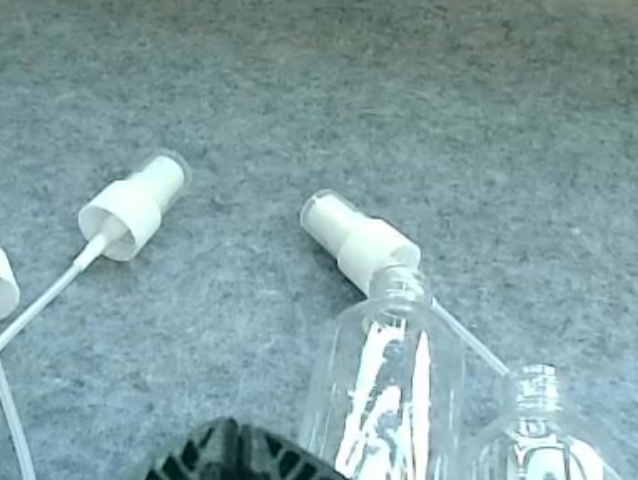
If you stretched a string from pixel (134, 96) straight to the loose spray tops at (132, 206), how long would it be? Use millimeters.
93 mm
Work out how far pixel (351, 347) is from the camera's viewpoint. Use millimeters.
214 mm
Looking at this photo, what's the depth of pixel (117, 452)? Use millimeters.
205 mm
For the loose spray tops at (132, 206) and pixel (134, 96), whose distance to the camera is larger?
pixel (134, 96)
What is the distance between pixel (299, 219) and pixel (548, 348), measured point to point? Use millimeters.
98 mm
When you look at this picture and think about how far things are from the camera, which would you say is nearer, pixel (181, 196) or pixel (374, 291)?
pixel (374, 291)
